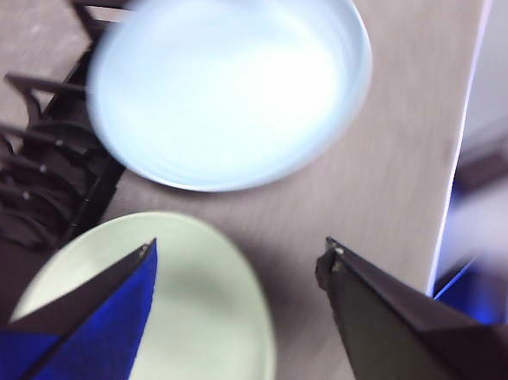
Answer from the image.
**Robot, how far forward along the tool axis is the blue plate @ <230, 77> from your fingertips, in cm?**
23.5 cm forward.

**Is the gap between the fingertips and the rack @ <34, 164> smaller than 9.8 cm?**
No

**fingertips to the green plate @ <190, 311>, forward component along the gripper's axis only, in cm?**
The green plate @ <190, 311>: 12.7 cm.

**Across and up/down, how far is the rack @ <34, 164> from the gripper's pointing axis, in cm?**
To center the rack @ <34, 164> on the tool axis, the gripper moves 15.8 cm left and 2.8 cm down.

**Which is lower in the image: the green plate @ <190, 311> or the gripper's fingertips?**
The green plate @ <190, 311> is lower in the image.

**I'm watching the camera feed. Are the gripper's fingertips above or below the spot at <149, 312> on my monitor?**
The gripper's fingertips appear above the spot at <149, 312> in the image.

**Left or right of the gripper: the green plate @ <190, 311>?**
Left, judging by the image.

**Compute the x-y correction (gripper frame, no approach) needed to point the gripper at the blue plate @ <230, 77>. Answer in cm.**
To line the gripper up with the blue plate @ <230, 77> in its own frame, it should move 0.9 cm left and 3.0 cm up.

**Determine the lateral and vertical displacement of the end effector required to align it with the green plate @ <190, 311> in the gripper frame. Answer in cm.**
It's 3.8 cm left and 13.0 cm down in the gripper's frame.

